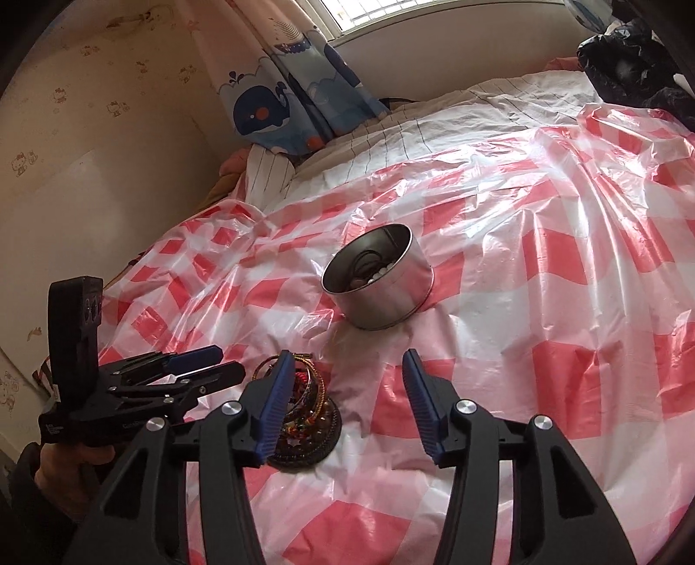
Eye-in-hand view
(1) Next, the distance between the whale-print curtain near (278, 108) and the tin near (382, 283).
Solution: 0.978 meters
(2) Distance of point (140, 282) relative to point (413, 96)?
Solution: 1.070 meters
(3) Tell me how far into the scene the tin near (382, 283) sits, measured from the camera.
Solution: 0.209 meters
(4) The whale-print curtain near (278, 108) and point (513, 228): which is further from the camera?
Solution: the whale-print curtain near (278, 108)
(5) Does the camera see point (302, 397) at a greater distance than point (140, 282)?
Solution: no
